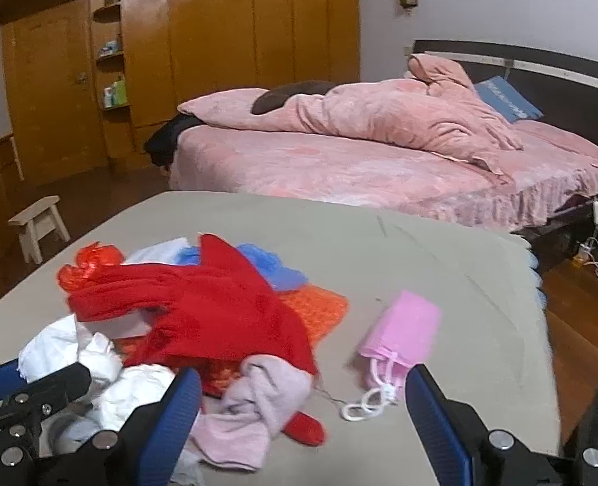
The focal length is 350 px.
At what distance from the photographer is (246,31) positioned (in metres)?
2.751

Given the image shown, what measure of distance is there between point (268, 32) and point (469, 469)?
3471 mm

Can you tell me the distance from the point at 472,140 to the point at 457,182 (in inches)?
9.53

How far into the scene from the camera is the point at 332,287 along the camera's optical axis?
311 mm

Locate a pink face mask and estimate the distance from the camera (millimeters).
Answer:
(401, 332), 223 millimeters

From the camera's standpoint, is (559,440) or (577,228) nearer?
(559,440)

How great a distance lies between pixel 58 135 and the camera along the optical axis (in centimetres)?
277.1

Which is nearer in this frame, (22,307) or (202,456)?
(202,456)

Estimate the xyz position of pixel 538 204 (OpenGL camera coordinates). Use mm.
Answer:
(801, 155, -972)

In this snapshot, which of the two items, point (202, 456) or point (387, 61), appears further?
point (387, 61)

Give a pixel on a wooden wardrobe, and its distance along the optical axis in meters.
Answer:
[211, 54], 2.718 meters

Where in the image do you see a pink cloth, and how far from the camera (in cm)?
[257, 406], 16.8 cm

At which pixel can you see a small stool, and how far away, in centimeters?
(38, 227), 147.0 centimeters

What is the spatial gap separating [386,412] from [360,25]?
3894mm

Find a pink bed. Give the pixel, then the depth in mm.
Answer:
(388, 162), 869 mm

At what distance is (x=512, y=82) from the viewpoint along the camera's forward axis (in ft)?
6.087

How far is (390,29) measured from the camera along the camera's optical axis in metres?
2.817

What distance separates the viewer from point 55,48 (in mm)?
2390

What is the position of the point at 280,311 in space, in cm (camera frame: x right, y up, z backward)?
(-1.2, -4.3, -21.8)

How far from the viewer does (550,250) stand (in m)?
1.107

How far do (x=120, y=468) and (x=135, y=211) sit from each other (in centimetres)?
52.2

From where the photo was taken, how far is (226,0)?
2.531m
